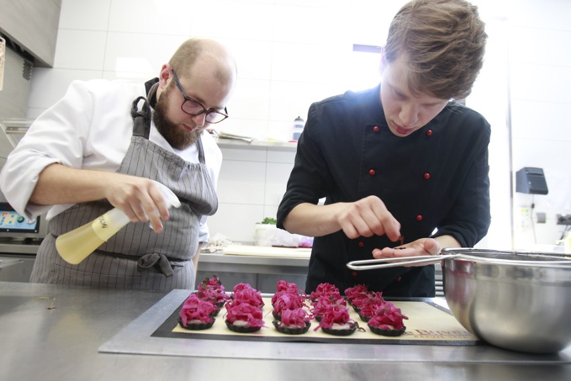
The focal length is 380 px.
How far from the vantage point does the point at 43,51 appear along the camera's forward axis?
9.66 ft

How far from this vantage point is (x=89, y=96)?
51.8 inches

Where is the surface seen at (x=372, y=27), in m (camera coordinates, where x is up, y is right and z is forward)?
(1.43, 0.77, 3.31)

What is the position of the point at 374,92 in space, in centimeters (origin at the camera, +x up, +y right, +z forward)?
(33, 30, 127)

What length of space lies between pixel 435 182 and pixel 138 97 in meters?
1.10

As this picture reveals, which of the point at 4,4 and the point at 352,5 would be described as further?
the point at 352,5

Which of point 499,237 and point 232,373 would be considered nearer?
point 232,373

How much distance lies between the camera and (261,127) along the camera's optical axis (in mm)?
3166

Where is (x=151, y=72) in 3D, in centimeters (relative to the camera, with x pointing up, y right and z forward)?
(99, -111, 314)

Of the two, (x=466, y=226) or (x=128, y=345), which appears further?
(x=466, y=226)

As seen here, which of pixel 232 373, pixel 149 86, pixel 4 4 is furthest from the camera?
pixel 4 4

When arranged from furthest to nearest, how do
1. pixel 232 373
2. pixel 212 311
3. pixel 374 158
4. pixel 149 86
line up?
pixel 149 86, pixel 374 158, pixel 212 311, pixel 232 373

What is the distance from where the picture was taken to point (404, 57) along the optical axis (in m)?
0.94

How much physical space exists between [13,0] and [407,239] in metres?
3.03

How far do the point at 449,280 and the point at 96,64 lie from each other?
326 centimetres

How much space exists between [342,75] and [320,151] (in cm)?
215

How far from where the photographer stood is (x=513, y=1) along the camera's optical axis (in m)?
3.43

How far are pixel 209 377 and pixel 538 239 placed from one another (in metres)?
3.43

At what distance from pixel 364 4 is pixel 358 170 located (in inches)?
102

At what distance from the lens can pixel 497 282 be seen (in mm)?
694

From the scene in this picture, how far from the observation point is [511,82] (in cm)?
337

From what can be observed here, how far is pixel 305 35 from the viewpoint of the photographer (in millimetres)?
3232

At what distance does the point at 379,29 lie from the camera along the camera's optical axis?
10.9ft
